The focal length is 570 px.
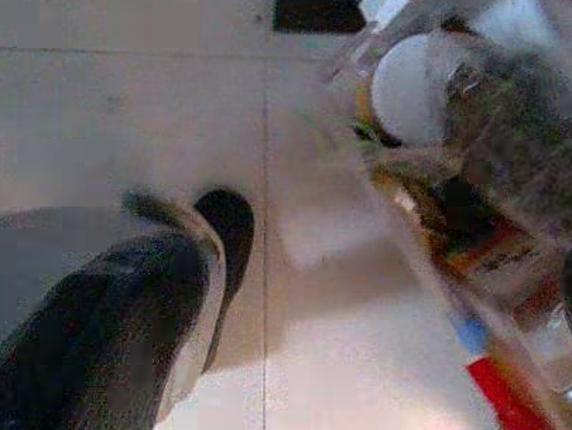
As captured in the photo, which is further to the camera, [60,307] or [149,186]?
[149,186]

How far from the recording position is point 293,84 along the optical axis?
0.597m

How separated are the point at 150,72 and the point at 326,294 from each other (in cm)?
29.7

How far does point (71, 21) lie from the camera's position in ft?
1.918

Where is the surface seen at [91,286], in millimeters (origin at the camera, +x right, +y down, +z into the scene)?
(-25, 9, 78)

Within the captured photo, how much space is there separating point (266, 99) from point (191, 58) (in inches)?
3.40

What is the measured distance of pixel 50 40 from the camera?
0.588 metres

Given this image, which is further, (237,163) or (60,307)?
(237,163)

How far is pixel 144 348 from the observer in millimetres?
80

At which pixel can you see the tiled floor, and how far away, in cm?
(93, 79), 59.5 cm

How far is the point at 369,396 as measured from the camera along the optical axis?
2.069 feet

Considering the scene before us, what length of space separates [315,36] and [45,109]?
28.4 cm

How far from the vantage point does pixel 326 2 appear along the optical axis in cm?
56.4

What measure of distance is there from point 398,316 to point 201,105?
0.310 metres

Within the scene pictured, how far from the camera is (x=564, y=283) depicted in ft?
0.327

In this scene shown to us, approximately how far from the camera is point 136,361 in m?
0.077

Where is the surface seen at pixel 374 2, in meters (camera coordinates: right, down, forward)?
(0.081, -0.193, 0.510)

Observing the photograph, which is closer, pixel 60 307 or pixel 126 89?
pixel 60 307
